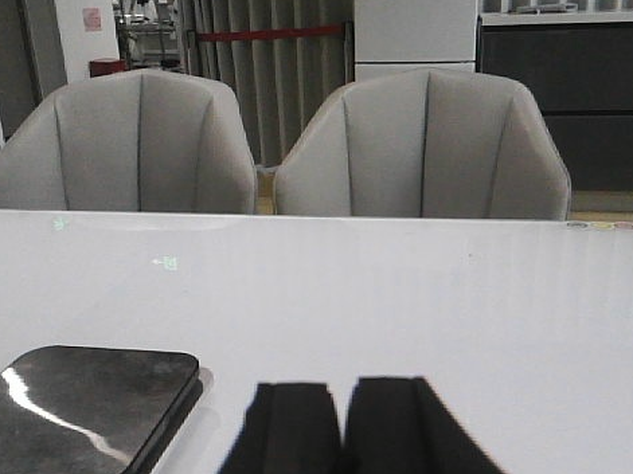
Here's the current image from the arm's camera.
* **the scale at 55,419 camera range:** 16.1 in
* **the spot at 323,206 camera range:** 44.9 in
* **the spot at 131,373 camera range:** 17.9 in
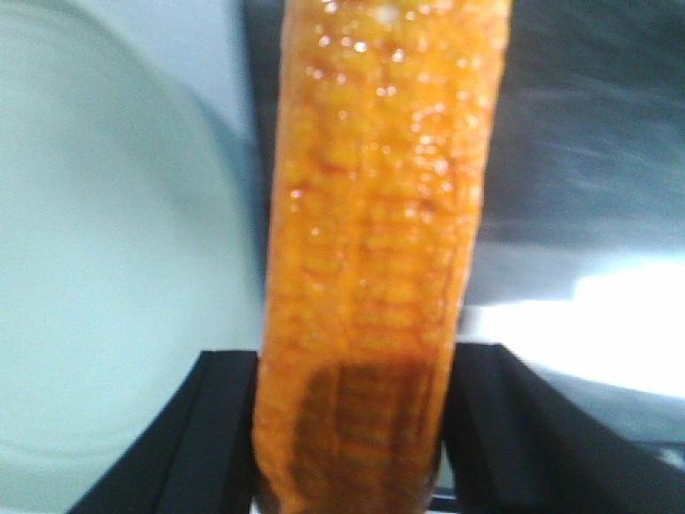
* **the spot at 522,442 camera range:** 3.4 in
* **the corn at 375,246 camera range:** 3.4 in
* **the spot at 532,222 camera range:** 6.7 in
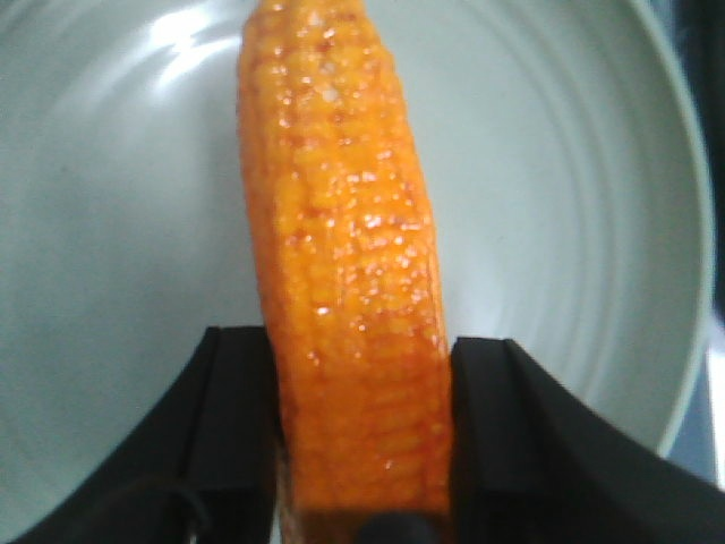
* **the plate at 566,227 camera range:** 6.0 in
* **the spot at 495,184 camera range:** 6.0 in
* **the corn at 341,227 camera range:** 3.7 in
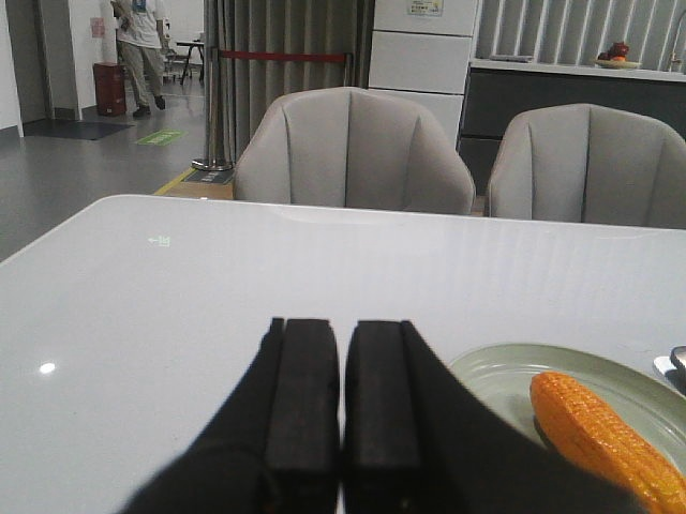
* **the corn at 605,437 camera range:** 12.8 in
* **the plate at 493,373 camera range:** 17.0 in
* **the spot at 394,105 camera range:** 44.9 in
